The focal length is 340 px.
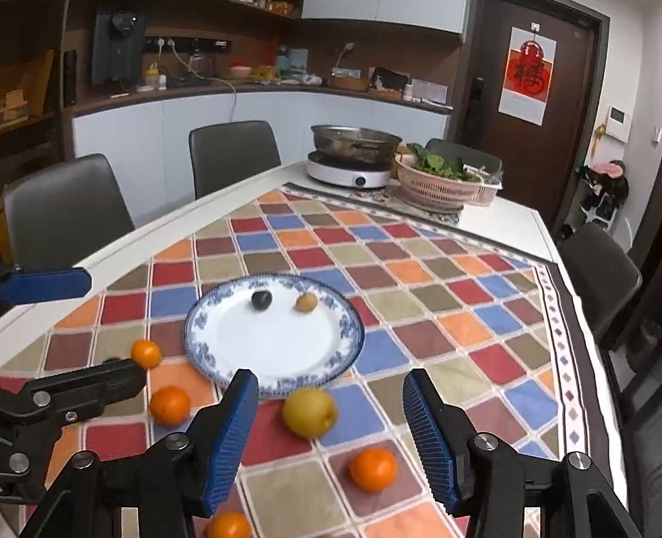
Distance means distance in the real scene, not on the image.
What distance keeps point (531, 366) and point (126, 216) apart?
41.36 inches

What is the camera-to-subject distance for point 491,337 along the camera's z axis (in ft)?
1.447

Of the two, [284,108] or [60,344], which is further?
[284,108]

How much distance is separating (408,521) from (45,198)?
1026 mm

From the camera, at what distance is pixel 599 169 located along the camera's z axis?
1543mm

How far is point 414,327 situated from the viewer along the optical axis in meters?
0.445

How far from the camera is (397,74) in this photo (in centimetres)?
194.3

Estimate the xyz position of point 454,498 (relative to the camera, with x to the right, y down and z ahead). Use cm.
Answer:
(2.9, 5.3, 6.2)

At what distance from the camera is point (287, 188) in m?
0.862

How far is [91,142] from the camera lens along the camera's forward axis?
827 millimetres

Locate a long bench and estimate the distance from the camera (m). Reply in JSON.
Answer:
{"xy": [215, 204], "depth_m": 0.739}

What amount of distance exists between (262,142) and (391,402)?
3.388ft

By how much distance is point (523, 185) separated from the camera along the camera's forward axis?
6.928 feet

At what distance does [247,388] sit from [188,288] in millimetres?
396

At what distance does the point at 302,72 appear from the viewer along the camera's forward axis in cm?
211.5

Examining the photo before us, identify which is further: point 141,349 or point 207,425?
point 141,349

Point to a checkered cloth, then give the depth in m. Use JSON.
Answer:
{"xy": [435, 292], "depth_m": 0.526}

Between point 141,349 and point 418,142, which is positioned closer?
point 141,349

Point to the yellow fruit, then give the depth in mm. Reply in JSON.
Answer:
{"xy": [309, 412], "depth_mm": 270}

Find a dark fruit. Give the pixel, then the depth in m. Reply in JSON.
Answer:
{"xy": [261, 300], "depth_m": 0.428}

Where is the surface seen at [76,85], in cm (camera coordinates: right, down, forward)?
(-106.0, -79.0, 96.0)
